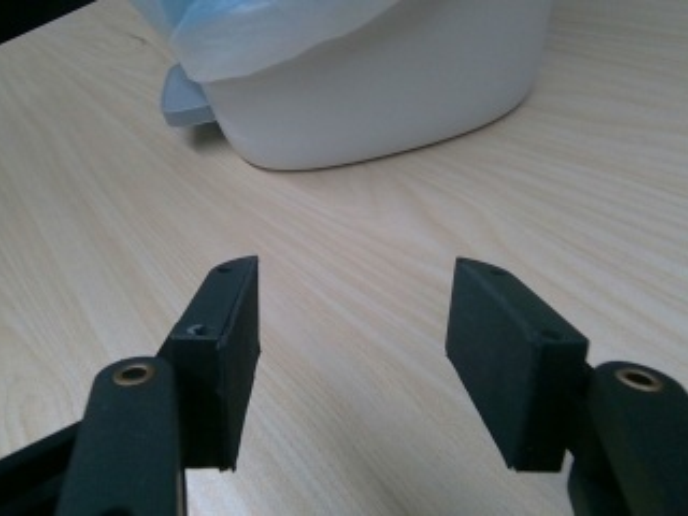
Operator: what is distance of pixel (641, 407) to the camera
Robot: roughly 6.3 centimetres
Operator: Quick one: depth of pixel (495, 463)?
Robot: roughly 14.0 centimetres
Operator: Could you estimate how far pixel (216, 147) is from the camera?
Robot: roughly 27.8 centimetres
